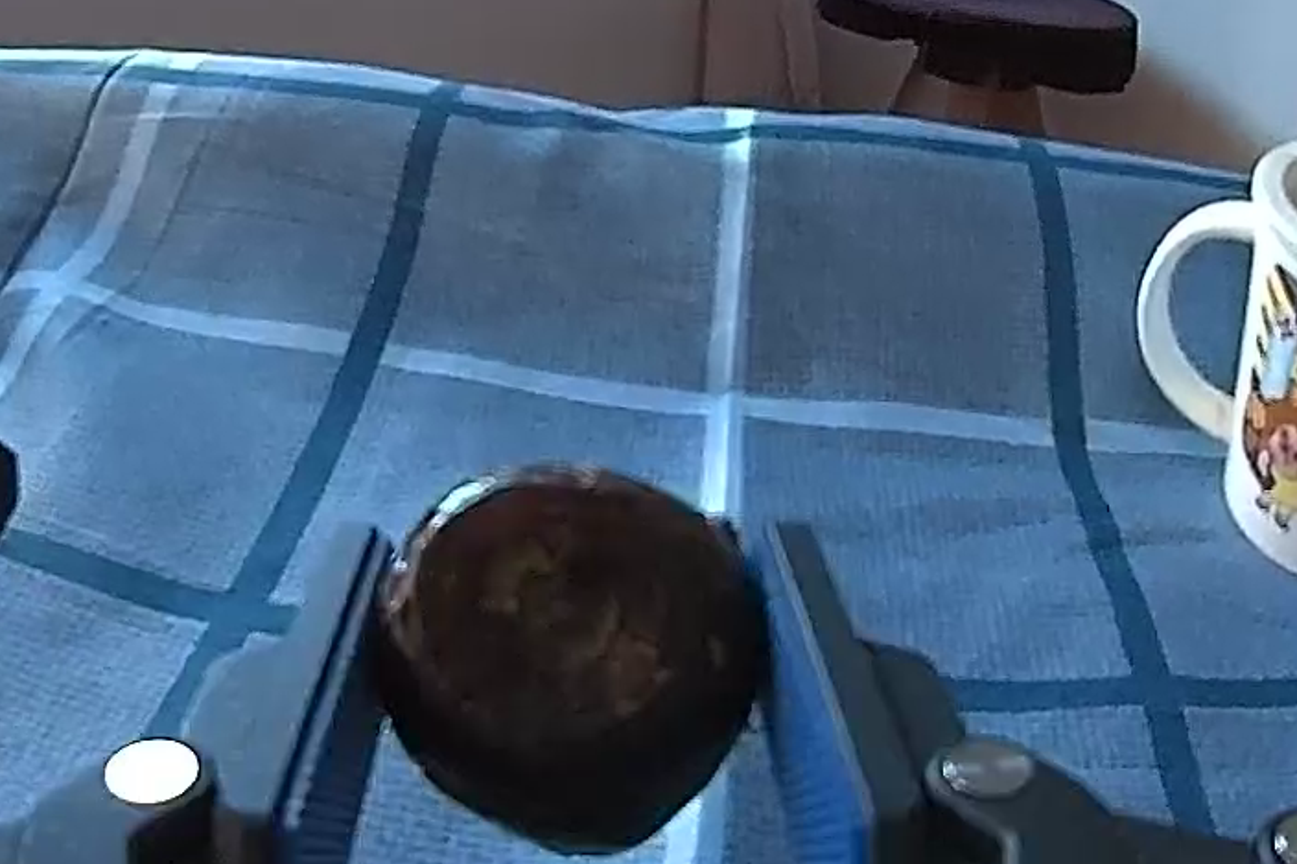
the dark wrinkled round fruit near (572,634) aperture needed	3.7 cm
